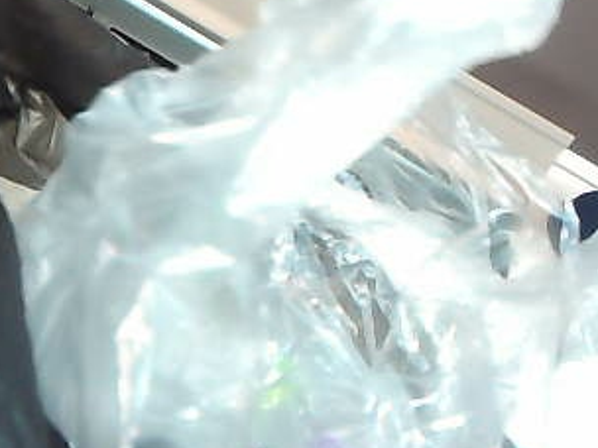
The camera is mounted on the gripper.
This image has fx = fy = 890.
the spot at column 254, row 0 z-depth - 60.0 cm
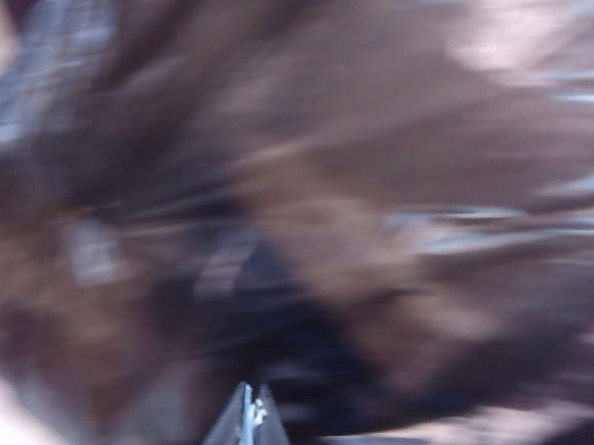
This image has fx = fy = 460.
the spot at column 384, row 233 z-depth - 11.2 cm
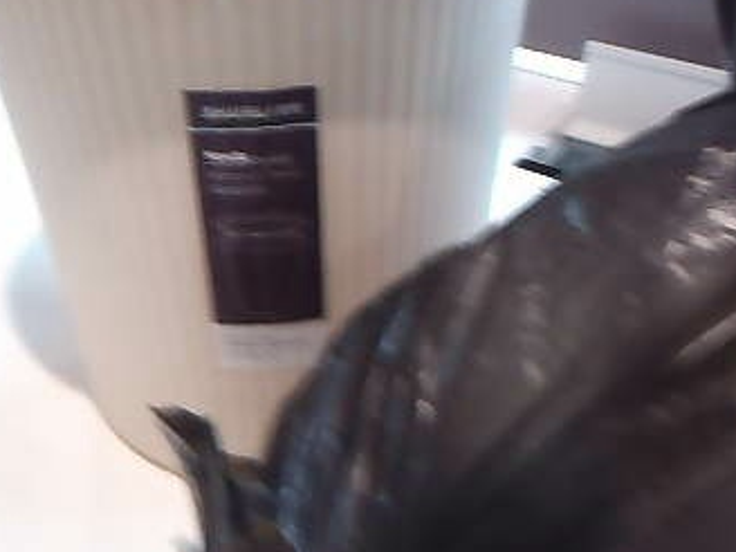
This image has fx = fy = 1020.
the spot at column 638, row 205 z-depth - 25.0 cm
